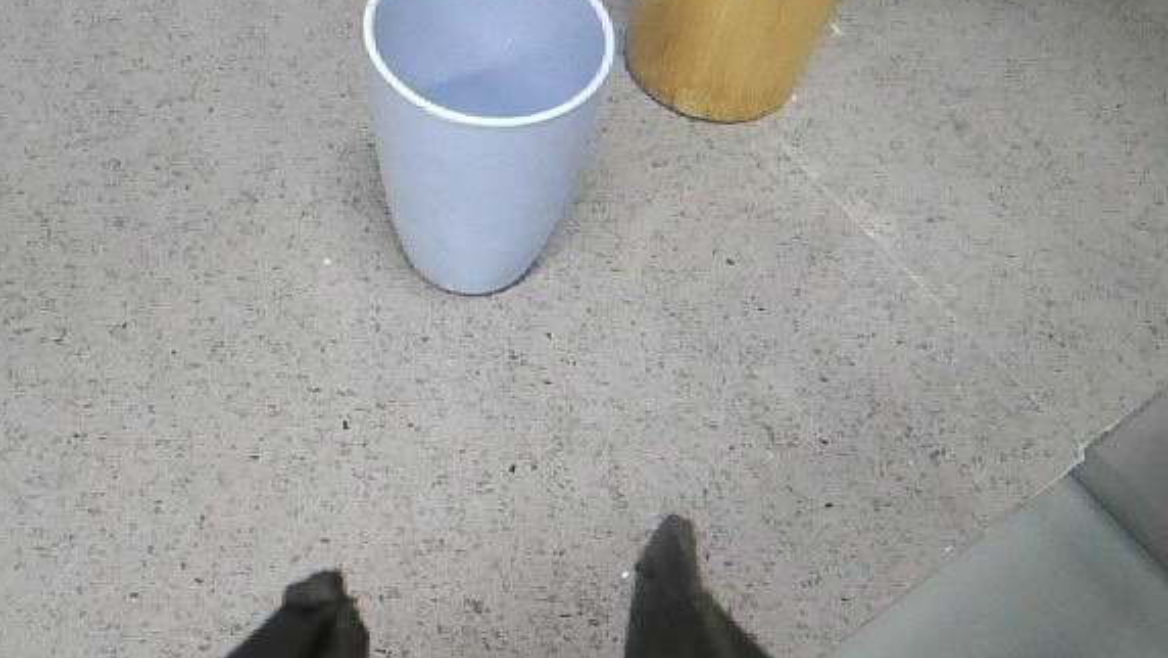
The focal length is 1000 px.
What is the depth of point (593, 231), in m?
0.414
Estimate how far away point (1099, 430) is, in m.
0.392
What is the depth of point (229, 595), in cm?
32.6
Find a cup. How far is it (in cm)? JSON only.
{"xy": [489, 60], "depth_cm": 36.1}
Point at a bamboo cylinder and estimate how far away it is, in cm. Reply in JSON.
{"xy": [721, 43], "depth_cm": 41.6}
